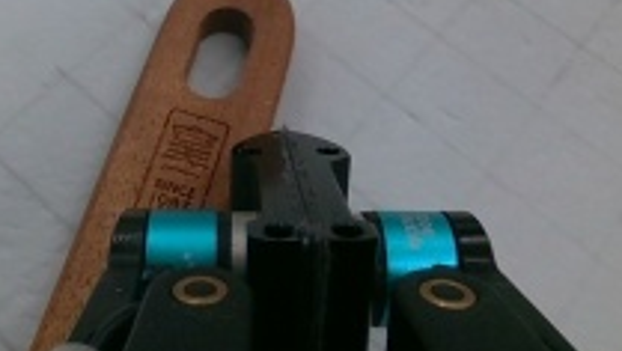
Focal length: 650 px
more remote of the wooden utensil handle near (203, 105) and point (331, 212): The wooden utensil handle near (203, 105)
closer to viewer point (433, 25) vs point (141, 269): Point (141, 269)
real distance point (141, 269) to the wooden utensil handle near (203, 105): 4.3 cm
real distance point (63, 245) to point (433, 25): 8.4 cm
depth at point (311, 43): 12.6 cm
point (572, 84) distance to camera: 13.5 cm
true distance point (311, 43) to point (572, 84): 5.3 cm
